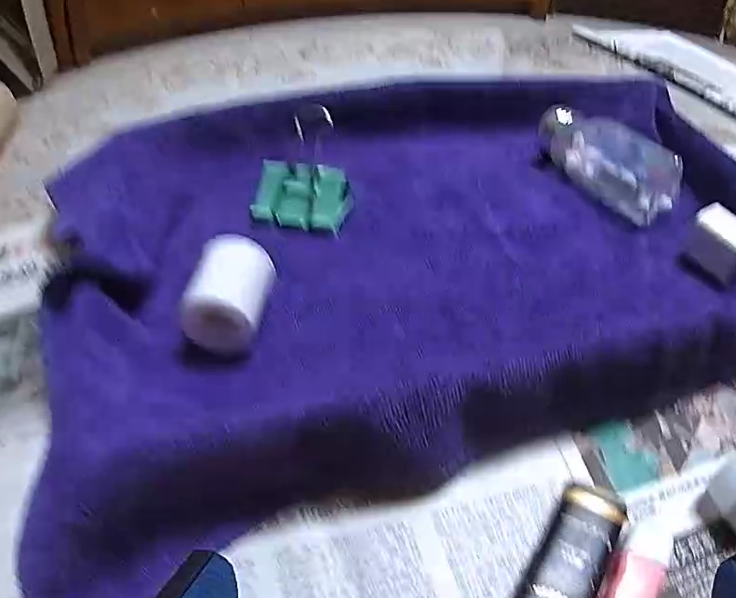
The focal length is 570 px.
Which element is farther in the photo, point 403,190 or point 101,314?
point 403,190

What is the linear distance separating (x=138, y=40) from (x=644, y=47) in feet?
5.857

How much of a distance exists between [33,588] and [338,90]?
274 millimetres

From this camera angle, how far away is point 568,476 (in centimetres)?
17.2

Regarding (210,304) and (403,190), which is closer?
(210,304)

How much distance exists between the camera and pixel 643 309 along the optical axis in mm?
225

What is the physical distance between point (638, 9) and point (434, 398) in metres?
2.732

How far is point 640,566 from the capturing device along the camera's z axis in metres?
0.137

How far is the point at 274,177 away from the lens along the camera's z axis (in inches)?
10.39

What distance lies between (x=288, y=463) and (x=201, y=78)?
1.230 ft

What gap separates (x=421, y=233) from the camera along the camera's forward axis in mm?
259

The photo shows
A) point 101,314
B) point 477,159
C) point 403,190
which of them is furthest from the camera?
point 477,159

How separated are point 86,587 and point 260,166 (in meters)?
0.221

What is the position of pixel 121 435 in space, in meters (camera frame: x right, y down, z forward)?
(-0.070, 0.035, 0.146)

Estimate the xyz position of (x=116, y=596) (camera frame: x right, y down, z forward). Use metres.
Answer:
(-0.078, 0.082, 0.140)

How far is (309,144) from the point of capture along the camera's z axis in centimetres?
30.9

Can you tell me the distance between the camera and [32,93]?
64.75 inches

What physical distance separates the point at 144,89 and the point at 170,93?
3.4cm

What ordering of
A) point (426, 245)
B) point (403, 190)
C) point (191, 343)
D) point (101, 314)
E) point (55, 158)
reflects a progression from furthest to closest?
1. point (55, 158)
2. point (403, 190)
3. point (426, 245)
4. point (191, 343)
5. point (101, 314)

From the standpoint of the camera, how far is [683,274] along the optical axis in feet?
0.798

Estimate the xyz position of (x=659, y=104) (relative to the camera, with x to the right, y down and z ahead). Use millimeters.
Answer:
(181, -135, 325)

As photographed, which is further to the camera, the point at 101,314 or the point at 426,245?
the point at 426,245

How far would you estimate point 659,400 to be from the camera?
0.187 metres
